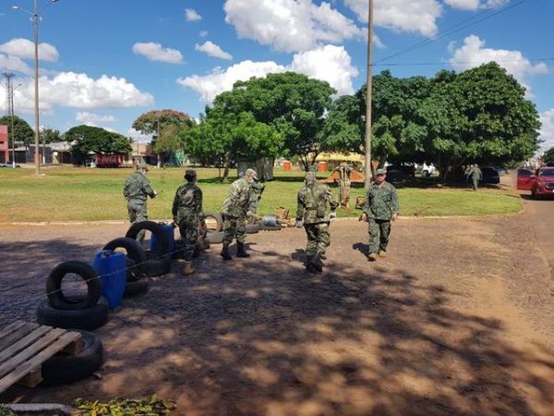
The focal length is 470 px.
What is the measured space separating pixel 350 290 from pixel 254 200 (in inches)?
203

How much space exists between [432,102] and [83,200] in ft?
70.2

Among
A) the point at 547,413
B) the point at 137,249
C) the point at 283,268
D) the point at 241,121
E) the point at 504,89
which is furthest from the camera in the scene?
the point at 241,121

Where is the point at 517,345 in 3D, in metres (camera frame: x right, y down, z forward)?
(2.71, 1.55, 5.30)

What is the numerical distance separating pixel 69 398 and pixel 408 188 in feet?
101

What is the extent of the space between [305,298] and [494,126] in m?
27.0

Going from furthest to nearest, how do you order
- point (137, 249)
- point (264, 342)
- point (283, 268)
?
point (283, 268), point (137, 249), point (264, 342)

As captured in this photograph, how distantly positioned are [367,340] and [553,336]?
228 cm

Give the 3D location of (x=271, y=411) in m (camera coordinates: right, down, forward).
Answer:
(-0.04, 1.66, 3.83)

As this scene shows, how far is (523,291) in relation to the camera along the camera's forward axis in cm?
747

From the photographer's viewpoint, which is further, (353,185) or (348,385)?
(353,185)

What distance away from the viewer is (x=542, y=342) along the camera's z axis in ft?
17.7

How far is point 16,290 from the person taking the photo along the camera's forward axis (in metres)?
7.02

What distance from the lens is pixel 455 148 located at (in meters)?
30.3

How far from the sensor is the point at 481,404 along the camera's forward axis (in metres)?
4.01

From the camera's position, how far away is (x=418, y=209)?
739 inches

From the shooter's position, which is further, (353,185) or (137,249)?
(353,185)

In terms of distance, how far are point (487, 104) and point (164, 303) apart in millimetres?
29207

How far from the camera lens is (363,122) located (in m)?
30.3

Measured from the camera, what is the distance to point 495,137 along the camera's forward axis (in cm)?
3014

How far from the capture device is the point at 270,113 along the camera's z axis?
3997cm

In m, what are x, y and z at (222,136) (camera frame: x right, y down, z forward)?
(-3.99, -5.20, 34.12)
